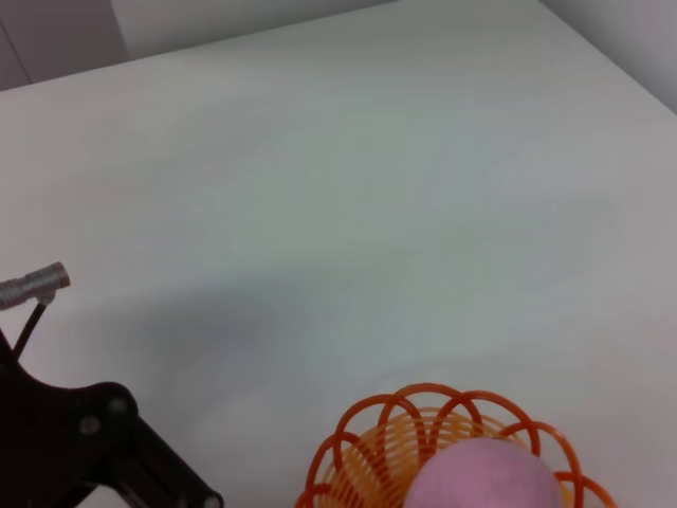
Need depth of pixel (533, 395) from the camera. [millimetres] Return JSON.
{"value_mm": 333}

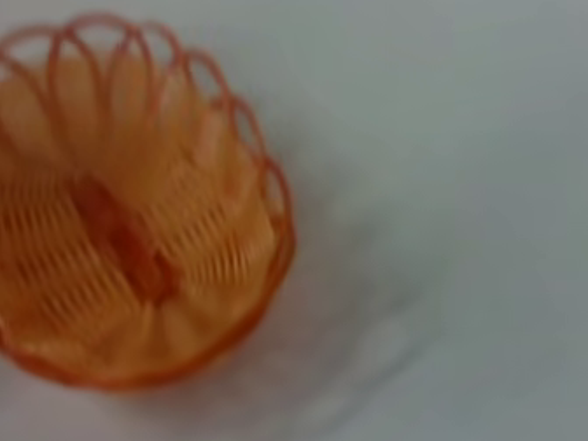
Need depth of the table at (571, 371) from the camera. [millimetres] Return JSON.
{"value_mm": 346}

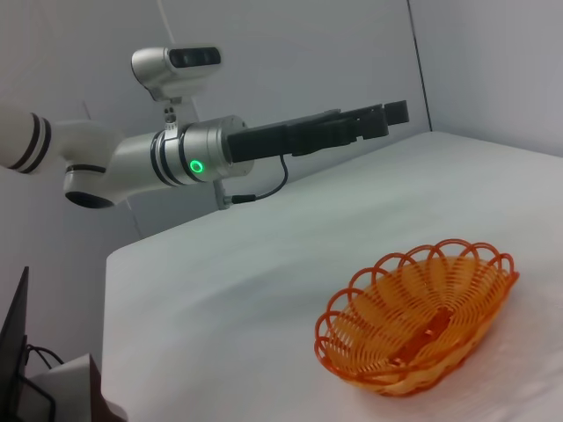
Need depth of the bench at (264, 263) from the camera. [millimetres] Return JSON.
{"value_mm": 664}

